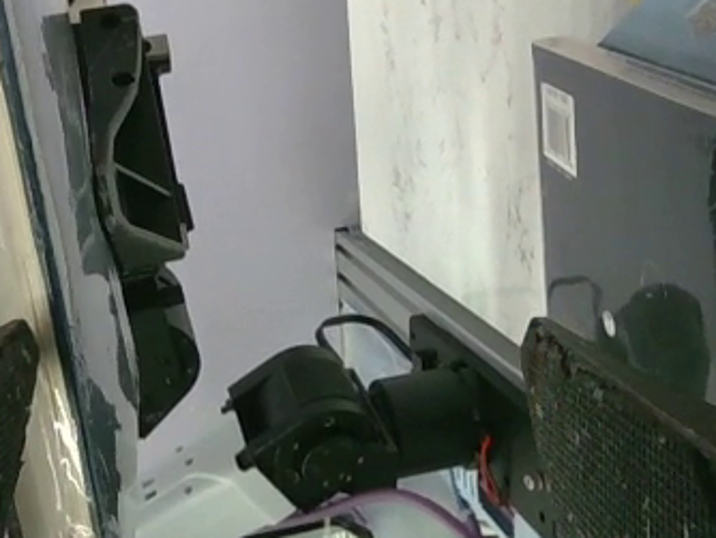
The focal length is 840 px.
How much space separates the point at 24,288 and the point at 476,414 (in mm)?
408

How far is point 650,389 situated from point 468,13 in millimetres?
406

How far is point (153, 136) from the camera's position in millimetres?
289

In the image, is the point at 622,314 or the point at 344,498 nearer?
the point at 622,314

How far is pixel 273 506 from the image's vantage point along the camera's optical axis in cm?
48.6

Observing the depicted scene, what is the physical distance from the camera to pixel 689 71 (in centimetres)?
26.8

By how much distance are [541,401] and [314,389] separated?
0.36m

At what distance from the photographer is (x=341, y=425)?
1.571 feet

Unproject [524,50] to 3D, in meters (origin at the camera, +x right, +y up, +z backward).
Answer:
(0.085, 0.112, -0.432)

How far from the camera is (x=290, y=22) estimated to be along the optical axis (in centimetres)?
75.3

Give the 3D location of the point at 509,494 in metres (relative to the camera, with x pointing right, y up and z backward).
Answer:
(0.088, -0.132, -0.511)

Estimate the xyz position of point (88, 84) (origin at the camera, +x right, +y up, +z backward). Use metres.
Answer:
(-0.095, 0.065, -0.287)

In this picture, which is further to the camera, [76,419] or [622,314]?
[622,314]

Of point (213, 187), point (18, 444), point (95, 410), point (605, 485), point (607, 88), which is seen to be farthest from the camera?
point (213, 187)

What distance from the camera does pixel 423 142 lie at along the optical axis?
58.0 cm

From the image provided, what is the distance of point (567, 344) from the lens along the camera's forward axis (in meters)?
0.13

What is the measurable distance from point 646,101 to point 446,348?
0.32 metres

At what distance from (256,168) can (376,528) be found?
0.37 metres

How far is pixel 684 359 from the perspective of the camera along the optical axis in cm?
26.8

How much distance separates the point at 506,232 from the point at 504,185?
2.7 cm

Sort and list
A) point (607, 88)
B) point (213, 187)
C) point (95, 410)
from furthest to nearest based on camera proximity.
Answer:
1. point (213, 187)
2. point (607, 88)
3. point (95, 410)

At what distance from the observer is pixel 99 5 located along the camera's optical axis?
1.085 feet

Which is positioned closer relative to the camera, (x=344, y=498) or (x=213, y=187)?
(x=344, y=498)
